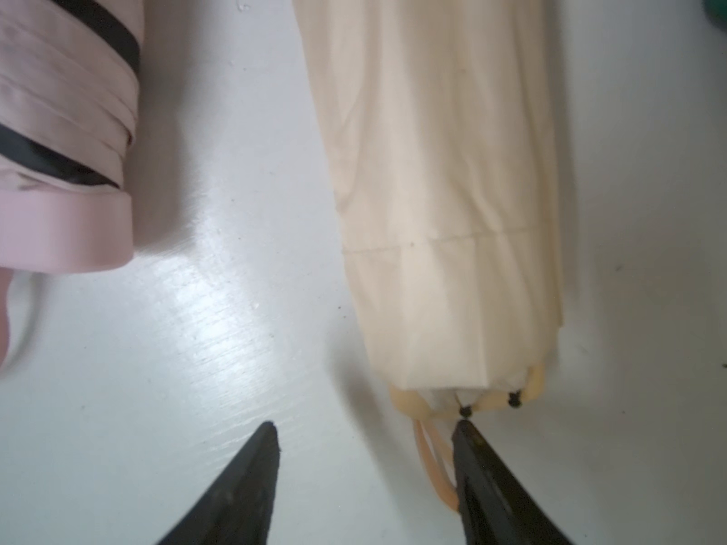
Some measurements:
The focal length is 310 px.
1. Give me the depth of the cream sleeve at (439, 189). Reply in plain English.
About 7.5cm.
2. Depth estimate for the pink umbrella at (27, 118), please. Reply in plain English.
Estimated at 7.9cm.
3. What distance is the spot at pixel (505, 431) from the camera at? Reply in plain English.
Looks like 13.4cm.
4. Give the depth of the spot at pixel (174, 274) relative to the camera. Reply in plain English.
About 11.7cm.
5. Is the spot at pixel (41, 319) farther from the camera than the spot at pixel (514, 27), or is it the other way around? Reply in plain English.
That's the spot at pixel (41, 319).
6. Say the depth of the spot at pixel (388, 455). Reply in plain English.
Roughly 13.5cm.
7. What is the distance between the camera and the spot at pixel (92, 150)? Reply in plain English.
Looks like 8.9cm.
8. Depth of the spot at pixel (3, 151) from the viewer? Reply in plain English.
That's 7.9cm.
